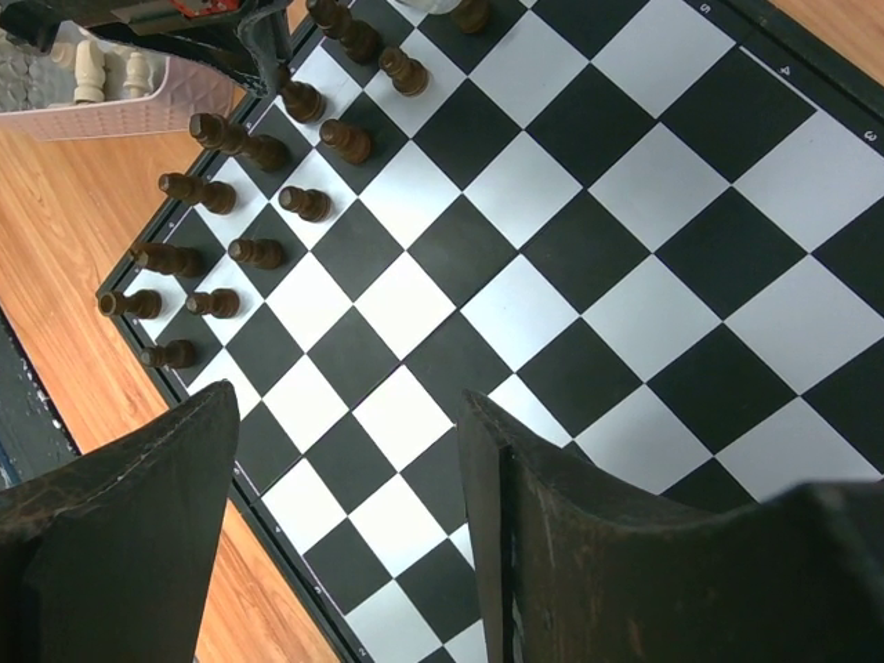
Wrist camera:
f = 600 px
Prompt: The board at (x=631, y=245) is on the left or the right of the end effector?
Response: Right

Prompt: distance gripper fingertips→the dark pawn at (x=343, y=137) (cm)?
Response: 14.9 centimeters

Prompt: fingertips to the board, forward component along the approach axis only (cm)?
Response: 9.0 centimeters

